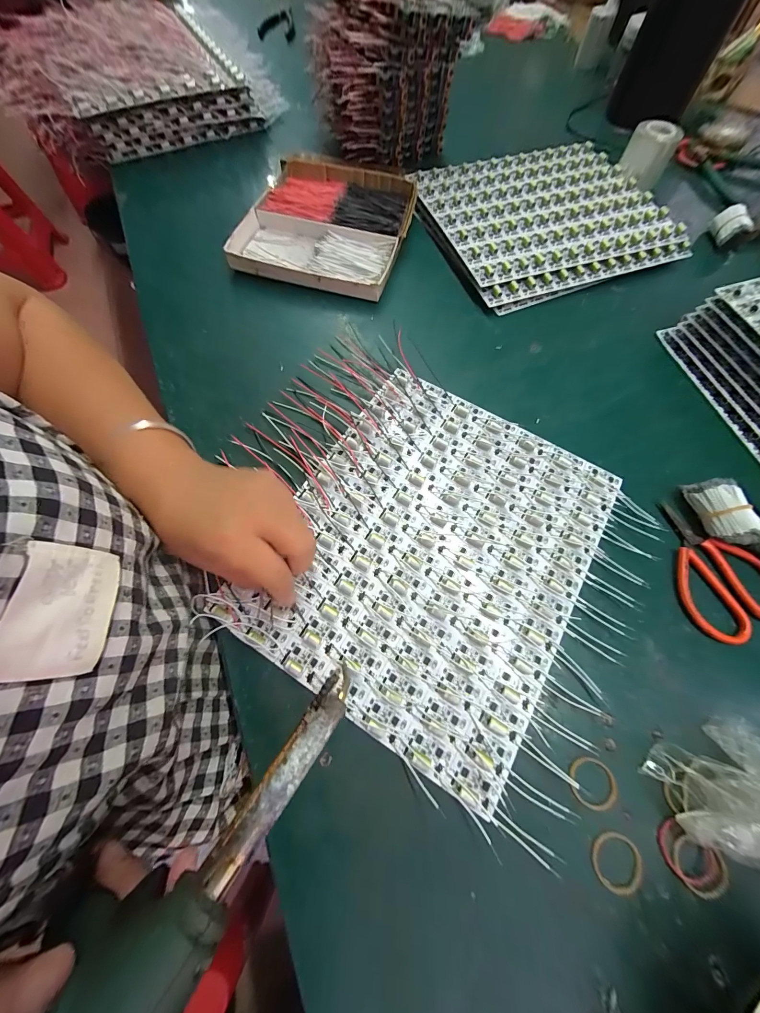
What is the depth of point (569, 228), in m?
0.426
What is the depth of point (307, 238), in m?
0.411
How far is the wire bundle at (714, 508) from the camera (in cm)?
27.6
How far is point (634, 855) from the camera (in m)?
0.203
